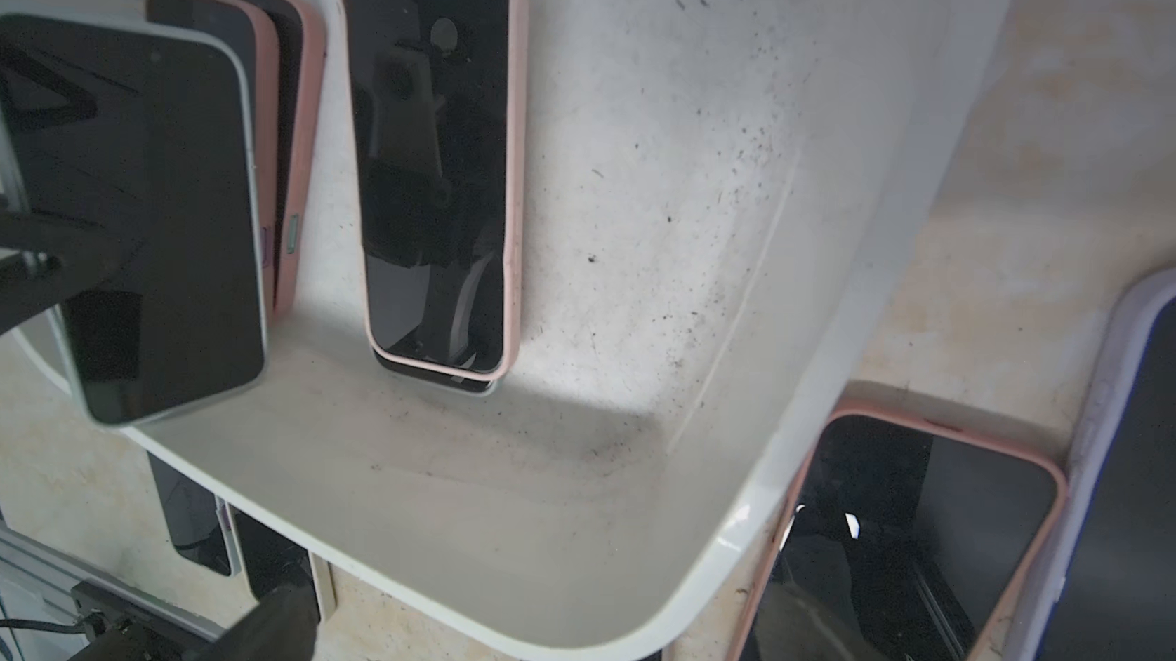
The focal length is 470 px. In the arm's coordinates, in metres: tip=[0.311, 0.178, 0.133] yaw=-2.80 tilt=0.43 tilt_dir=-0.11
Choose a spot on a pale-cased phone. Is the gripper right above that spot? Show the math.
Pale-cased phone: at (143, 221)
Going straight down, the gripper lands at: (647, 375)
Gap right in the picture ≈ -0.178 m
Gap up in the picture ≈ 0.058 m
Picture right, in the arm's axes = (cos(yaw), sin(yaw)) = (cos(-2.80), sin(-2.80)) = (-0.942, -0.335)
Picture up, in the arm's axes = (-sin(yaw), cos(yaw)) = (0.335, -0.942)
Move = gap right × picture right + gap up × picture up = -0.178 × (-0.942, -0.335) + 0.058 × (0.335, -0.942) = (0.187, 0.005) m
Target = tip + move = (0.311, 0.178) + (0.187, 0.005) = (0.498, 0.183) m
Distance to move = √(0.187² + 0.005²) = 0.187 m
Lined up (within 0.02 m)? 0.187 ≥ 0.02, so no
